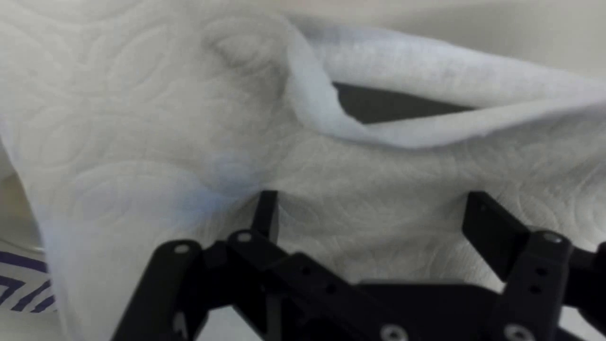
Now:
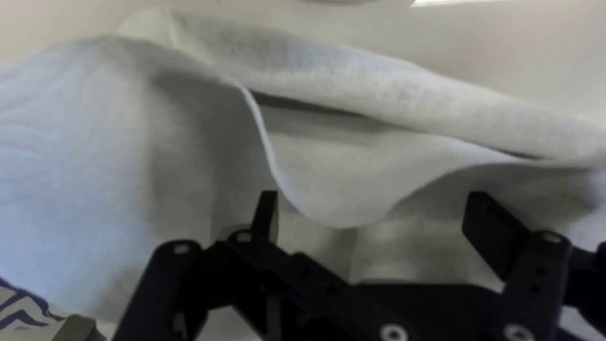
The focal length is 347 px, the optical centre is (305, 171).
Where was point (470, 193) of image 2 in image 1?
on the gripper
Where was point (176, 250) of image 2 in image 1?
on the gripper
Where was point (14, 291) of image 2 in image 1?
[50, 274]
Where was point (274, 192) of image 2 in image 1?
on the gripper
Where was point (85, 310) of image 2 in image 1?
hidden
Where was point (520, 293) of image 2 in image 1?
on the gripper
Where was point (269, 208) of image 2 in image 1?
on the gripper
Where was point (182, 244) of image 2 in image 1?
on the gripper
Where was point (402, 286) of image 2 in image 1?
on the gripper
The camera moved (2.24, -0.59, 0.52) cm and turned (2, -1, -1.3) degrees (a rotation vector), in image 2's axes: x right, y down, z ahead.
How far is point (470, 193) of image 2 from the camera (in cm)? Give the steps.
Same point in image 1: it moves with the camera, so can't triangulate
Depth ≈ 15.5 cm
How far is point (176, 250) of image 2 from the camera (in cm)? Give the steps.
Same point in image 1: it moves with the camera, so can't triangulate
Depth ≈ 10.6 cm
